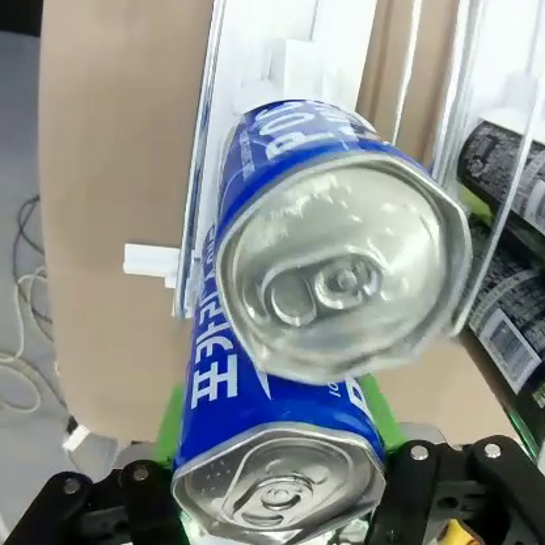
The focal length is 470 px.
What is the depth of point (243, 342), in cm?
9.2
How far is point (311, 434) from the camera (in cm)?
9.4
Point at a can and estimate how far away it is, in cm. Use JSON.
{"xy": [342, 245], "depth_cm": 8.6}
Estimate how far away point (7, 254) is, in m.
1.20
